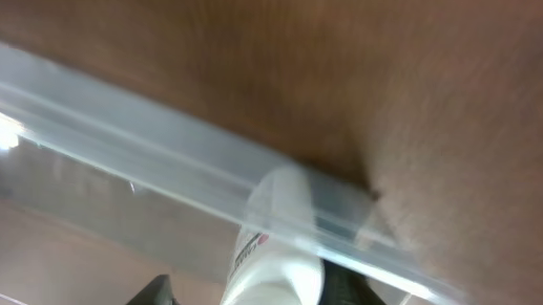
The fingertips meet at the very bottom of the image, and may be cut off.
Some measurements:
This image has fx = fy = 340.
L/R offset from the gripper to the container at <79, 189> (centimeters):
left by 11.4
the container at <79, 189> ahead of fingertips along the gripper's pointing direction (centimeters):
13.9
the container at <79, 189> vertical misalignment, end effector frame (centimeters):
down by 4.1
